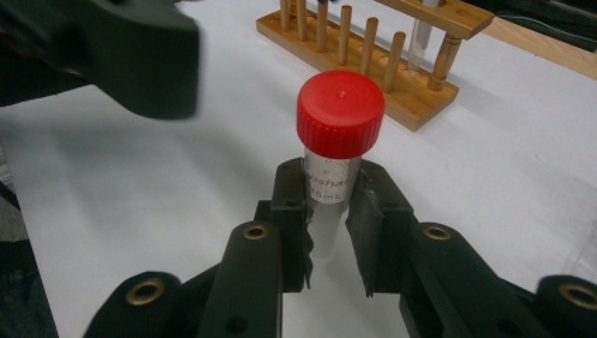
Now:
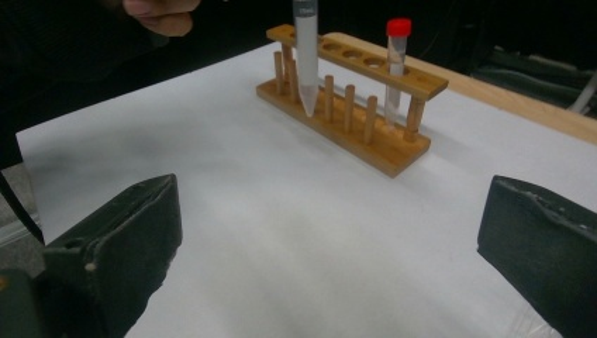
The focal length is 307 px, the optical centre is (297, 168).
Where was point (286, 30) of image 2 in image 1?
out of view
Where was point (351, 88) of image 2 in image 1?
[374, 21]
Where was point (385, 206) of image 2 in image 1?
[404, 163]
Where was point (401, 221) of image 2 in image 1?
[423, 182]
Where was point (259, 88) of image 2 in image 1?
[260, 21]
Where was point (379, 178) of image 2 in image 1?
[398, 131]
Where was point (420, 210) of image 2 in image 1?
[444, 169]
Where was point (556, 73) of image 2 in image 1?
[577, 21]
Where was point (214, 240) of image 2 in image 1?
[211, 197]
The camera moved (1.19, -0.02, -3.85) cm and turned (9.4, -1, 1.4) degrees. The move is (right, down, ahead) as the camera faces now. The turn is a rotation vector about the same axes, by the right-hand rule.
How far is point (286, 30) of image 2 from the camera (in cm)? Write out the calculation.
Match in image 1: out of view, so can't triangulate
Estimated depth ≈ 40.5 cm
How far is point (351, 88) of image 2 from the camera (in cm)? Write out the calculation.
Match in image 1: (374, 21)
Lens distortion: small
Corrected for the turn = (374, 21) rotated by (-9.4, 1, -1.4) degrees = (372, 77)
Disparity in x = 372 − 351 = 21 px
Pixels from centre = 372 − 297 = 75 px
Depth = (focal length × move right − pixels from centre × move ahead) ÷ disparity = (307 × 1.19 − 75 × (-3.85)) ÷ 21 = (365.33 − (-288.75)) ÷ 21 = 654.08 ÷ 21 = 31.1 cm
